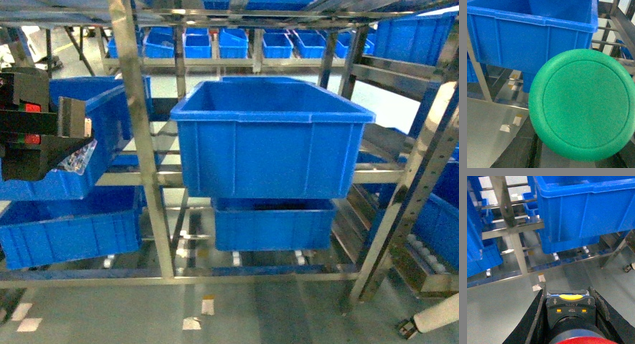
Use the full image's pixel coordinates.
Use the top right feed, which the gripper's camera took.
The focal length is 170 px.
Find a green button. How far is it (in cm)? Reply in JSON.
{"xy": [583, 104], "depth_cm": 6.5}
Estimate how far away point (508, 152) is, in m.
0.063
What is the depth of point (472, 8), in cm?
40.8
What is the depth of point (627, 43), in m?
0.768
